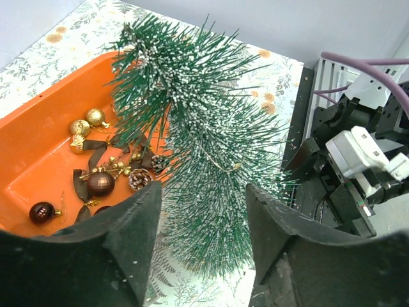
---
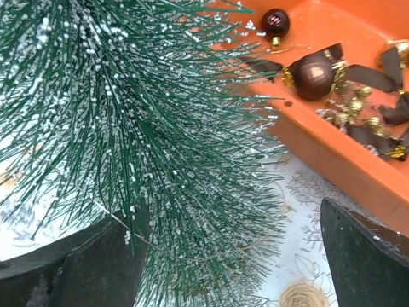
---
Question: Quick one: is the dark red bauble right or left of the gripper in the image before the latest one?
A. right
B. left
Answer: B

